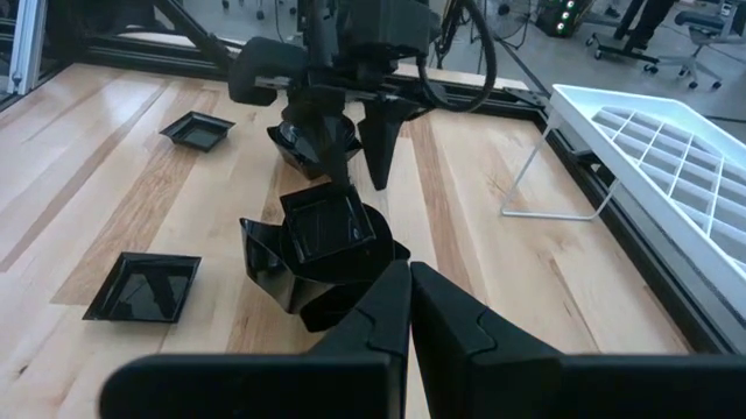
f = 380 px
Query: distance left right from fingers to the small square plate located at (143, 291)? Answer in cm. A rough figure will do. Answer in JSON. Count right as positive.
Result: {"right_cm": -19}
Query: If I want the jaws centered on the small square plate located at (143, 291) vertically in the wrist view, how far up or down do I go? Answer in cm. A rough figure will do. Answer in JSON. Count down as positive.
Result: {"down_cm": 10}
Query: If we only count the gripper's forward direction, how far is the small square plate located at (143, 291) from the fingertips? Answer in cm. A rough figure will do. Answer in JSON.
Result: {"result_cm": 15}
